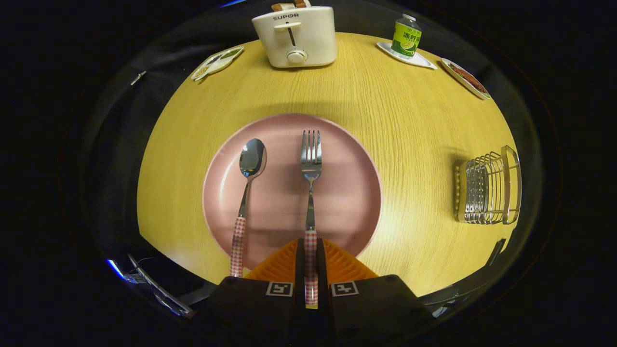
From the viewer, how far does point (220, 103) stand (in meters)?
0.244

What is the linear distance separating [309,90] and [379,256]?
0.988ft

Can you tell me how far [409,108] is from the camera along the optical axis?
195 mm

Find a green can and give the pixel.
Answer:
(406, 36)

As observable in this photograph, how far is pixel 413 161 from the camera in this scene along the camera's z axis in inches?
7.16

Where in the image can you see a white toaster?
(296, 36)

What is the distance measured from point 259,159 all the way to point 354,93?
186mm

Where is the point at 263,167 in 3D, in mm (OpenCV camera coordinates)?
(-62, -18, 195)

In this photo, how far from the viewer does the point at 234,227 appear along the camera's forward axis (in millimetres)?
157

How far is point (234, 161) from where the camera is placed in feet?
0.648

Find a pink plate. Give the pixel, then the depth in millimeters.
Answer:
(347, 202), 175 millimeters

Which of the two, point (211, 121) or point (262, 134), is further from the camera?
point (211, 121)

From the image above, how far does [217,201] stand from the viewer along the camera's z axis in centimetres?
18.5

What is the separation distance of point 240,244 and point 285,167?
0.117m

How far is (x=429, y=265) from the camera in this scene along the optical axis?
152mm

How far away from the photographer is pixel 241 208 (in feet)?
0.560

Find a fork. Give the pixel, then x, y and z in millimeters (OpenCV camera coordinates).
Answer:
(311,177), at (-2, -3, 172)

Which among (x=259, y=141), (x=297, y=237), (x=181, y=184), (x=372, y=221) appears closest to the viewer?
(x=372, y=221)

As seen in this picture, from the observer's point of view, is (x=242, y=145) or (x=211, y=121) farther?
(x=211, y=121)

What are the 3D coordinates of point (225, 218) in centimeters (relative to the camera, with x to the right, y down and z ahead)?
(-11.8, 6.0, 18.5)

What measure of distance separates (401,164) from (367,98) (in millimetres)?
129

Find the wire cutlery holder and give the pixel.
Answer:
[488, 187]

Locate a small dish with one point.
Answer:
(217, 62)
